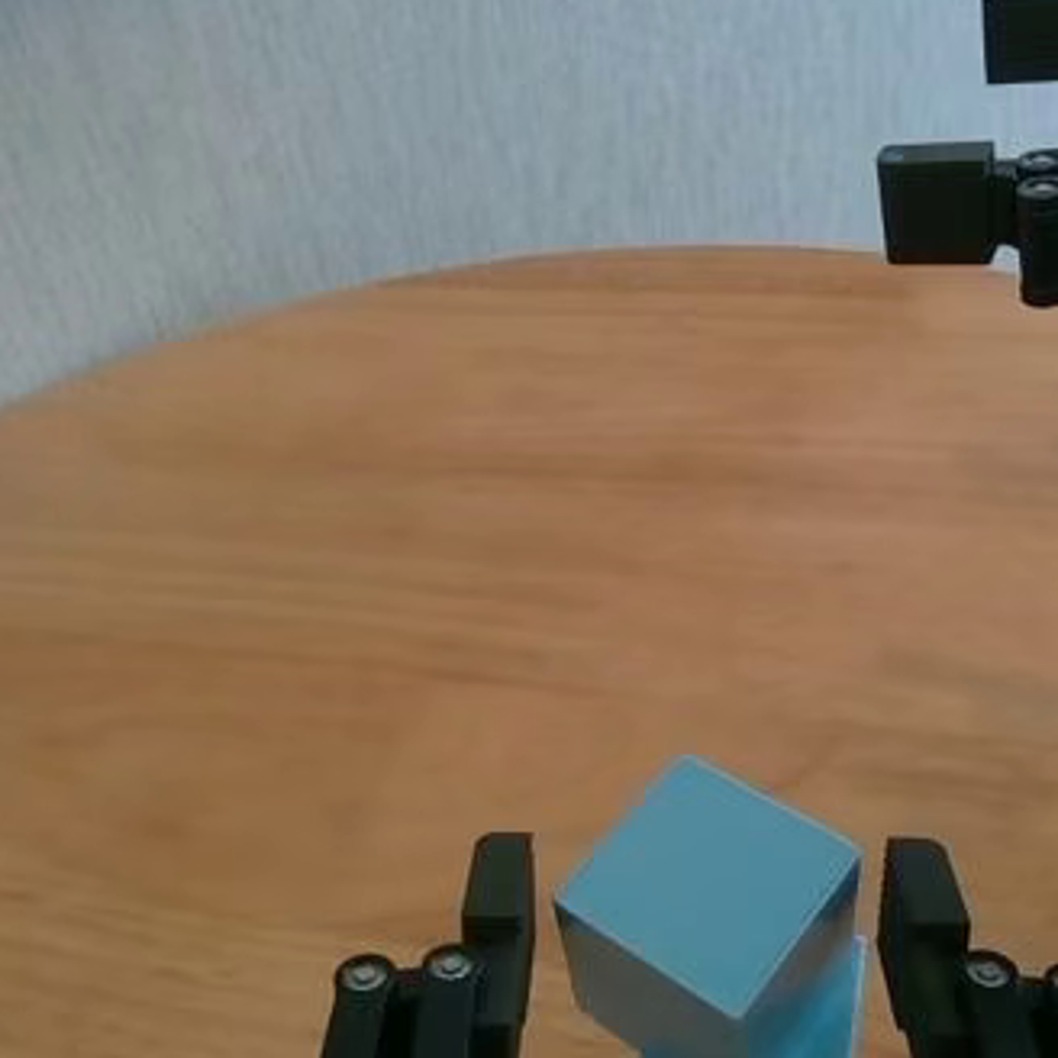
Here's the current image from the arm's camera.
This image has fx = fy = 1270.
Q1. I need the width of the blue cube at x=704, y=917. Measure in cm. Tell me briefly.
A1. 3.5 cm wide.

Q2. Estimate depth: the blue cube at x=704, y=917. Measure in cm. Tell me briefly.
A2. Estimated at 15.9 cm.

